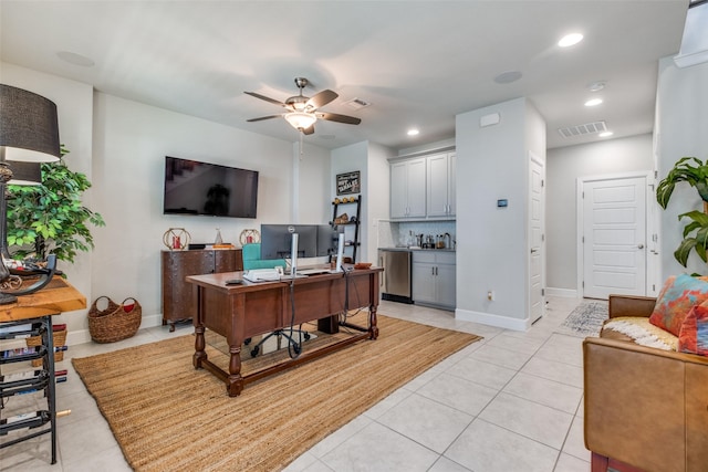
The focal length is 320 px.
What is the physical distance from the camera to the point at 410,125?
4.71 m

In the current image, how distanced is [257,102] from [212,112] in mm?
739

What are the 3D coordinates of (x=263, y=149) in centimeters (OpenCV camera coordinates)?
(-145, -139, 510)

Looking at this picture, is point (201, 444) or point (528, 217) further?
point (528, 217)

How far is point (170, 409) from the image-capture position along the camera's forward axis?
206 cm

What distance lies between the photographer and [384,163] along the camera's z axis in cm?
575

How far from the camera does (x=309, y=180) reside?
5.64 meters

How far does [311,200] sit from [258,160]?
45.0 inches

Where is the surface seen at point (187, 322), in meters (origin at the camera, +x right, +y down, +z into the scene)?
(-2.11, 1.09, 4.01)

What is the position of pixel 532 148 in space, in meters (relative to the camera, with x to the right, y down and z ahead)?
(2.24, -1.10, 3.97)

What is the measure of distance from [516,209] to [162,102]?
14.5 feet

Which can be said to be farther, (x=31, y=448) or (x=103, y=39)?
(x=103, y=39)

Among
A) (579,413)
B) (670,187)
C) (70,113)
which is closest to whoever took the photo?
(579,413)

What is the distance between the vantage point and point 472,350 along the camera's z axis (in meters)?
3.11

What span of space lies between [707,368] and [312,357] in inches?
94.8

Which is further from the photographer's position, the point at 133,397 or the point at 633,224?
the point at 633,224

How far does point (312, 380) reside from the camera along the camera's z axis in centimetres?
246

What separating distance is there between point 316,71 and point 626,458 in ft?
11.3

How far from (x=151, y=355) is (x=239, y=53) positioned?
2863 millimetres

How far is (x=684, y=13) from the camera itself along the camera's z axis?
7.69 feet

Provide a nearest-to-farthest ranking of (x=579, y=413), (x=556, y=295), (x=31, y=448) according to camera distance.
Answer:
(x=31, y=448) < (x=579, y=413) < (x=556, y=295)

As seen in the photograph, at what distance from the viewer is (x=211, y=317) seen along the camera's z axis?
2.45m

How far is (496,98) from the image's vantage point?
12.3ft
